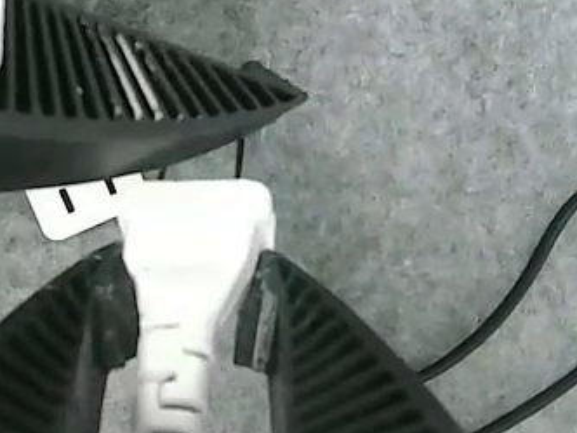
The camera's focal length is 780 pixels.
How much farther than the plug at x=186, y=249 is the outlet socket at x=77, y=200 from the camera? I need it in cm. 10.3 cm.
Find the depth of the spot at x=338, y=110. I need it in cm. 24.9 cm.
closer one? the spot at x=351, y=105 / the spot at x=278, y=277 The spot at x=278, y=277.
What's the camera's distance to the spot at x=152, y=117? I need it in cm. 10.4 cm.
Given the spot at x=338, y=266 and the spot at x=178, y=319, return the one closer to the camera. The spot at x=178, y=319.
depth from camera for the spot at x=214, y=131
I need it in cm. 11.1 cm.
